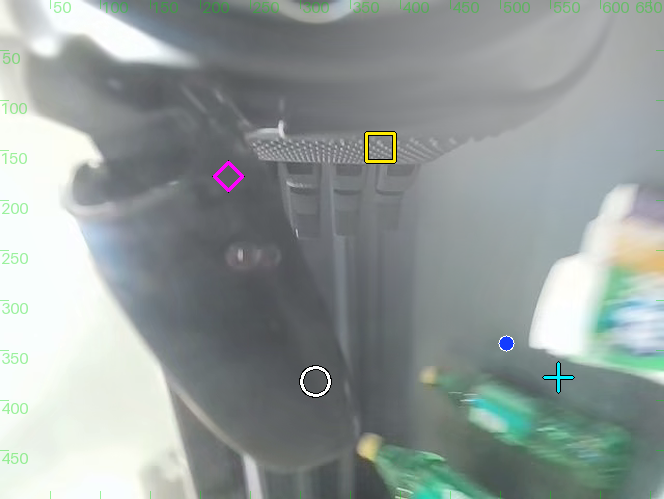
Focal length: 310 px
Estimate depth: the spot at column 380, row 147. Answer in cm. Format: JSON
{"value_cm": 6.1}
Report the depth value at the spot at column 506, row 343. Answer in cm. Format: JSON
{"value_cm": 34.0}
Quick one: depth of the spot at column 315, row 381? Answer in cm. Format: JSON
{"value_cm": 6.5}
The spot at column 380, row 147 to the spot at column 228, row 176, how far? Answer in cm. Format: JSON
{"value_cm": 3.0}
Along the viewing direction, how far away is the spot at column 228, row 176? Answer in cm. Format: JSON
{"value_cm": 5.0}
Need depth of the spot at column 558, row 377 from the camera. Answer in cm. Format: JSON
{"value_cm": 30.2}
